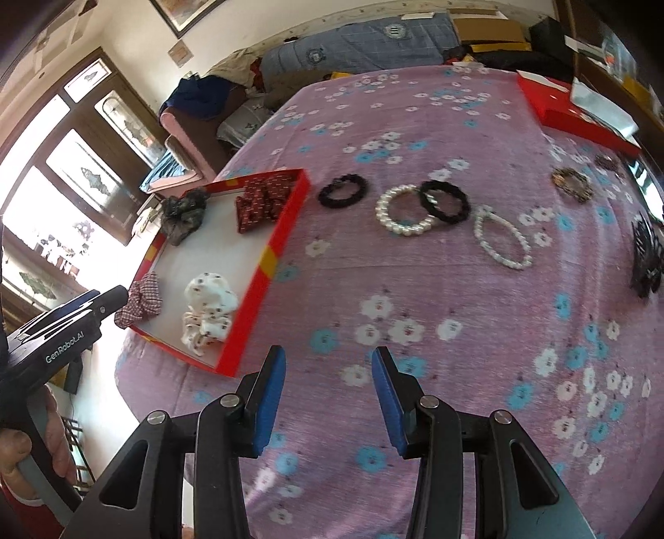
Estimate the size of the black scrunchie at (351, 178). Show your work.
Actual size: about 6.2 cm
Opposite edges: (318, 200), (367, 183)
Apparent size = sqrt((367 - 318)^2 + (200 - 183)^2) = 52 px
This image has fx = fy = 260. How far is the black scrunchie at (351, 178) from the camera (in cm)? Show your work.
Depth = focal length * actual size / apparent size = 260 * 6.2 / 52 = 31.0 cm
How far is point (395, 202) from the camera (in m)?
0.265
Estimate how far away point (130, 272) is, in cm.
218.8
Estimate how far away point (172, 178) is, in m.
1.895
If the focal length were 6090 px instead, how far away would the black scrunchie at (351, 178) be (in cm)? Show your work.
Depth = focal length * actual size / apparent size = 6090 * 6.2 / 52 = 726.1 cm
